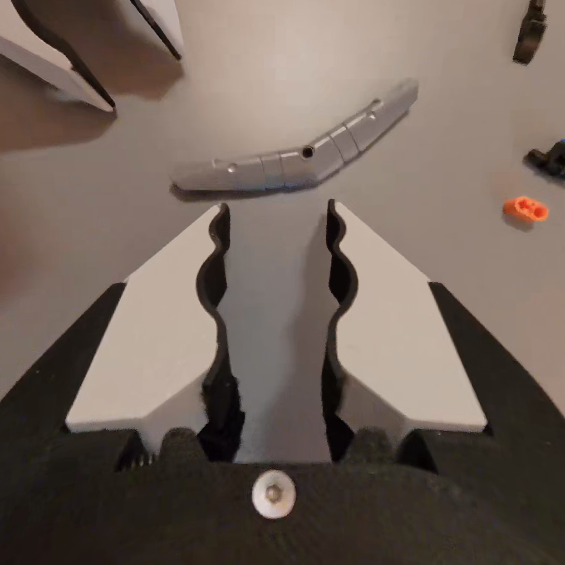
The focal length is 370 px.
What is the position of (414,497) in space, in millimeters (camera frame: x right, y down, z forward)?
(18, 28, 53)

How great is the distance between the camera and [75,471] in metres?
0.058

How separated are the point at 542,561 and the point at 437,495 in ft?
0.040

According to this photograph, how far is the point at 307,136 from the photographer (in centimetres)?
15.6

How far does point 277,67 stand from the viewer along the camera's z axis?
15.2cm

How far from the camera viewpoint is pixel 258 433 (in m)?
0.162

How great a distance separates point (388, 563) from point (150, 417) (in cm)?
4.1

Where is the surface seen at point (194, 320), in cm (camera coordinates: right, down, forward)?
(-2.0, 0.8, 8.2)

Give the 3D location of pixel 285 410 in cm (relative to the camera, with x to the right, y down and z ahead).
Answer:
(0.1, 5.2, 16.2)

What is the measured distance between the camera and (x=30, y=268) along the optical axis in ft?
0.491

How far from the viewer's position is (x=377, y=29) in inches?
6.08

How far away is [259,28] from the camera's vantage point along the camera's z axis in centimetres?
15.0

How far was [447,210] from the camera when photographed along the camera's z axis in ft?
0.533

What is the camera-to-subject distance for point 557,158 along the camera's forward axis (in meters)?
0.157
